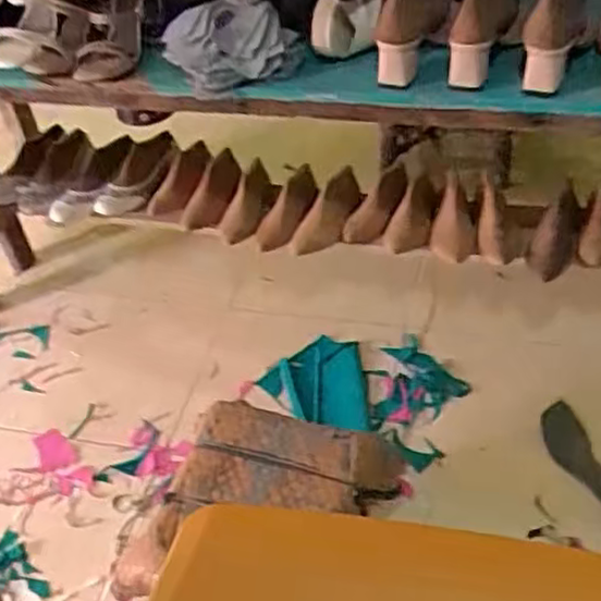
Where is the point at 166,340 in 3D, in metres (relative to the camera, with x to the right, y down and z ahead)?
(-0.290, 0.089, 1.650)

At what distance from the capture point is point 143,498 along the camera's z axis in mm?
1337

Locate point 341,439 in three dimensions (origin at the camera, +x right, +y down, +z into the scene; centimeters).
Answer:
(5.9, 20.2, 108.1)

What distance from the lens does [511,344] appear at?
1.489 meters

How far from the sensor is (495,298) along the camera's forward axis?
5.168ft

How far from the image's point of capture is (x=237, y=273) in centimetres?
168.6

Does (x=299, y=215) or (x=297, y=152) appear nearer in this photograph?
(x=299, y=215)

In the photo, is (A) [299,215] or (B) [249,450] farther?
(A) [299,215]

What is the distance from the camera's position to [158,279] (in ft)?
5.811

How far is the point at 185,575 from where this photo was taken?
1.583 ft

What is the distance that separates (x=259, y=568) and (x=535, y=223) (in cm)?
104.1

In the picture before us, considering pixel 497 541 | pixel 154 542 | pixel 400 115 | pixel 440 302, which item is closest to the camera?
pixel 497 541

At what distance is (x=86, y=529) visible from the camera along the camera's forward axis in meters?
1.322

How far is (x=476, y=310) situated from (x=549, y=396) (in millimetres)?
250

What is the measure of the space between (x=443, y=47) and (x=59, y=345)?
3.292 feet

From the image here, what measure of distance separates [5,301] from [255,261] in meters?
0.639

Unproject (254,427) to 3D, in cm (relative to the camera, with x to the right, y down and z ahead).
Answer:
(-6.8, 18.9, 111.2)

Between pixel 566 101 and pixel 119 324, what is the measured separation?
106.2cm

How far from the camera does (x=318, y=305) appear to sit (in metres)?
1.582

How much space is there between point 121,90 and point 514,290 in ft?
2.793

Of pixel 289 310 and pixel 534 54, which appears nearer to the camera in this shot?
pixel 534 54

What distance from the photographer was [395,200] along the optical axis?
1.479m

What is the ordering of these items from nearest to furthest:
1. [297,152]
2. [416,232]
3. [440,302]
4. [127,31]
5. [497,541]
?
[497,541]
[127,31]
[416,232]
[440,302]
[297,152]
